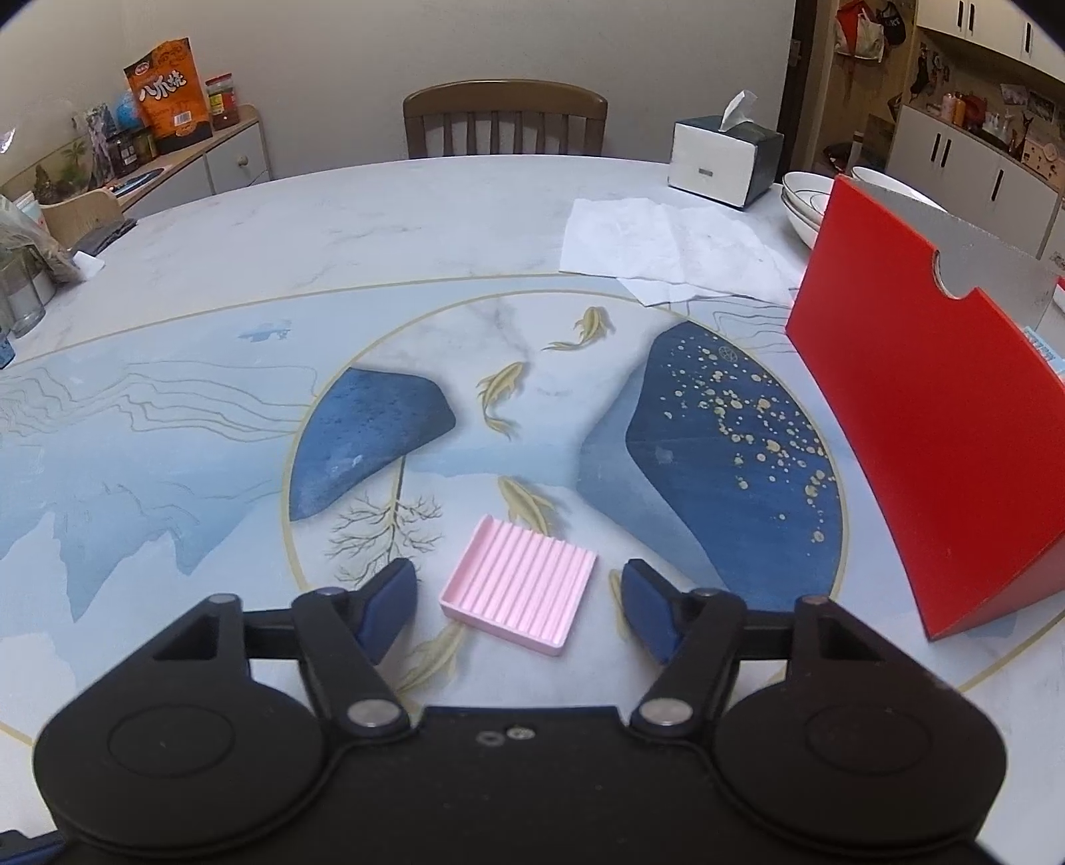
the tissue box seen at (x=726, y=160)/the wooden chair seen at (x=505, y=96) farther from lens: the wooden chair
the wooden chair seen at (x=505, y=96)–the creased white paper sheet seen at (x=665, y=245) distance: 85.2 centimetres
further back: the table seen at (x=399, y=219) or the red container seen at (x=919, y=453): the table
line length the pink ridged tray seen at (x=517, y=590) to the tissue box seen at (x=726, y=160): 44.2 centimetres
